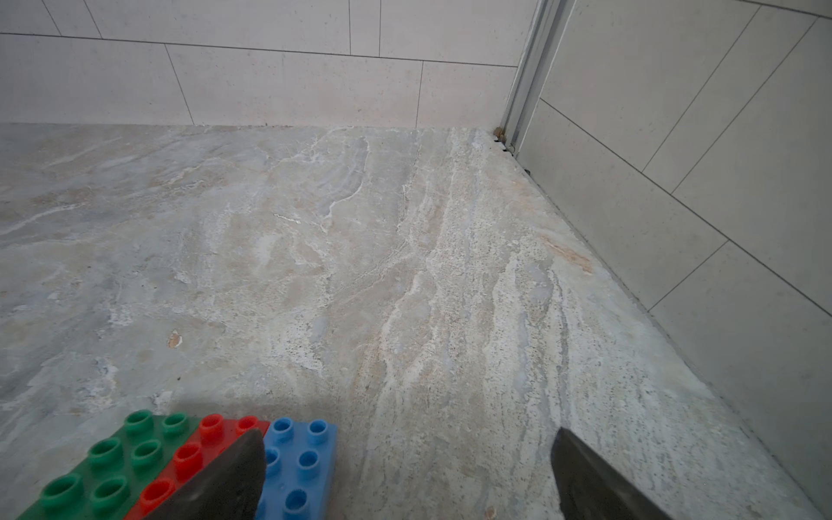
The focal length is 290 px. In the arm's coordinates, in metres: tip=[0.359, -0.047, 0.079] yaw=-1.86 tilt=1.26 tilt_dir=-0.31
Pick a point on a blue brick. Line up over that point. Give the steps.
Blue brick: at (299, 443)
Spot straight below the gripper: (394, 491)
Offset right in the picture ≈ -0.045 m
Offset up in the picture ≈ 0.011 m
Picture right, in the arm's axes = (cos(yaw), sin(yaw)) = (cos(-1.86), sin(-1.86)) = (-0.285, -0.958)
Picture up, in the arm's axes = (-sin(yaw), cos(yaw)) = (0.958, -0.285)
Move = offset right × picture right + offset up × picture up = -0.045 × (-0.285, -0.958) + 0.011 × (0.958, -0.285) = (0.023, 0.040) m
Target = tip + move = (0.359, -0.047) + (0.023, 0.040) = (0.382, -0.007) m
Length of the move = √(0.023² + 0.040²) = 0.046 m
Lined up to begin with (within 0.02 m)? 0.046 ≥ 0.02, so no
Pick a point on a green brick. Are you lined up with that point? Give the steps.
Green brick: at (96, 492)
Spot straight below the gripper: (394, 491)
Offset right in the picture ≈ -0.104 m
Offset up in the picture ≈ -0.012 m
Picture right, in the arm's axes = (cos(yaw), sin(yaw)) = (cos(-1.86), sin(-1.86)) = (-0.285, -0.958)
Picture up, in the arm's axes = (-sin(yaw), cos(yaw)) = (0.958, -0.285)
Move = offset right × picture right + offset up × picture up = -0.104 × (-0.285, -0.958) + (-0.012) × (0.958, -0.285) = (0.018, 0.103) m
Target = tip + move = (0.359, -0.047) + (0.018, 0.103) = (0.377, 0.056) m
Length of the move = √(0.018² + 0.103²) = 0.105 m
Lined up (within 0.02 m)? 0.105 ≥ 0.02, so no
